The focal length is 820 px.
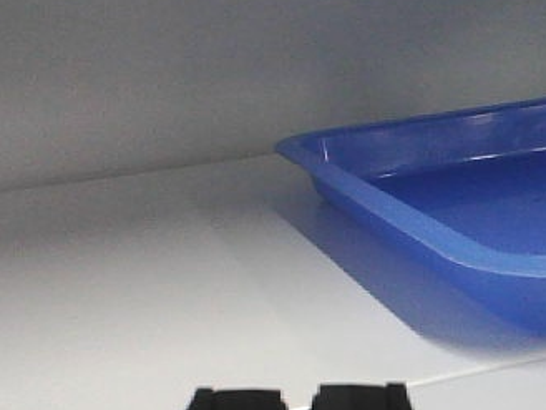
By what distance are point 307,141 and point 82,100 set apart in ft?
0.570

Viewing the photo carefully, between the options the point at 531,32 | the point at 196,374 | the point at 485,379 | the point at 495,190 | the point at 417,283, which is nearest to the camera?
the point at 485,379

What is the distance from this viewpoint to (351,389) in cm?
11.4

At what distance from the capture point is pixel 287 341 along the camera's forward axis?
0.927 ft

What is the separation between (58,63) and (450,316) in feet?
1.154

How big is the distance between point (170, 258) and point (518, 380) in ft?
0.630

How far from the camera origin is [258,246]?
388 millimetres

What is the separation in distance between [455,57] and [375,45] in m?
0.065

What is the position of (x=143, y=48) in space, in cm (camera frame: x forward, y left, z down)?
(55.6, 8.6, -10.4)

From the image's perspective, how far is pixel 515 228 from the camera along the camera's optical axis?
377mm

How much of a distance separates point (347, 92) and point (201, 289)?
298 mm

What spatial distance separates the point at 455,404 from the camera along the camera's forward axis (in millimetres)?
230

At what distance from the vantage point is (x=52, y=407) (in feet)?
0.826

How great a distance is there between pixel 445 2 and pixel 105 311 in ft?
1.267

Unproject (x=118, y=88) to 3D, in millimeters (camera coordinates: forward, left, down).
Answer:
(558, 103, -78)

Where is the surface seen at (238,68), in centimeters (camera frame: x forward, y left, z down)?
(57.6, 2.4, -9.5)

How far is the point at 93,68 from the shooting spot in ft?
1.806

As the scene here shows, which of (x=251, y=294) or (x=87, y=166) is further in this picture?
(x=87, y=166)

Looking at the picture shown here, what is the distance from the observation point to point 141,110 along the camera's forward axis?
1.859 ft

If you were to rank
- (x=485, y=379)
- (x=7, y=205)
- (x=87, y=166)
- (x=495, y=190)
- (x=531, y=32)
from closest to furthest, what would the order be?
(x=485, y=379)
(x=495, y=190)
(x=7, y=205)
(x=87, y=166)
(x=531, y=32)

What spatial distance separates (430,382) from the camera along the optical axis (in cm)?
24.3

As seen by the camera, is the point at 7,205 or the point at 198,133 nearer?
the point at 7,205

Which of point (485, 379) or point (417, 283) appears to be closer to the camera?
point (485, 379)
